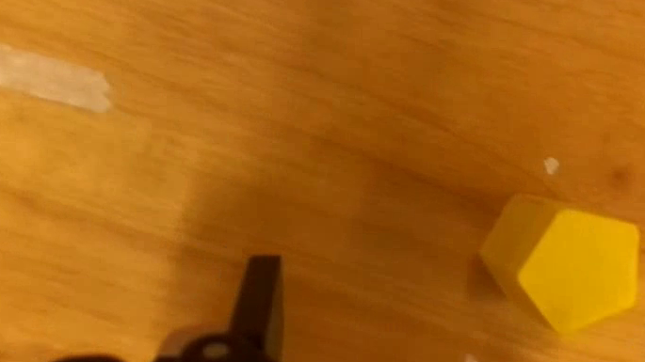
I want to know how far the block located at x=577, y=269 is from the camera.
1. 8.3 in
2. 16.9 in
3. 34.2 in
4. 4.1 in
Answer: 1
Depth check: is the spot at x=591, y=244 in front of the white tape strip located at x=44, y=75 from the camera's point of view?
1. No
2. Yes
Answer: 2
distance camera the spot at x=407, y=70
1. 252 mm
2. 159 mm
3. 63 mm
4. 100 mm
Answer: 1
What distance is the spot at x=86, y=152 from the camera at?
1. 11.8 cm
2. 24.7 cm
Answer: 2
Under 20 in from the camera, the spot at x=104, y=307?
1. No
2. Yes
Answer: 2
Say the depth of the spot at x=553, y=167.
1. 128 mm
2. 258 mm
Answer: 2
